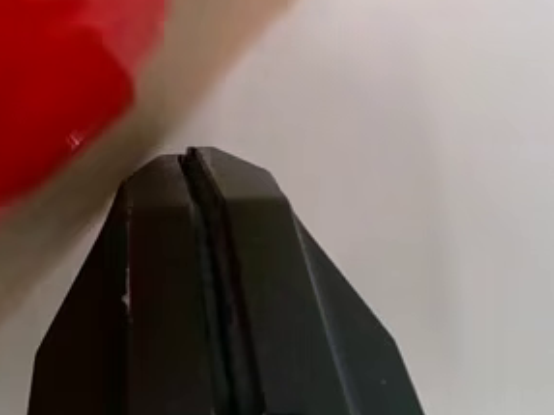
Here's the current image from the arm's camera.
[request] What's the camera depth reading for point [259, 249] in cm?
[reply] 7.1 cm
[request] What's the camera depth reading for point [222, 207] in cm?
[reply] 7.4 cm
[request] What's the camera depth reading for point [242, 338] in cm?
[reply] 6.4 cm
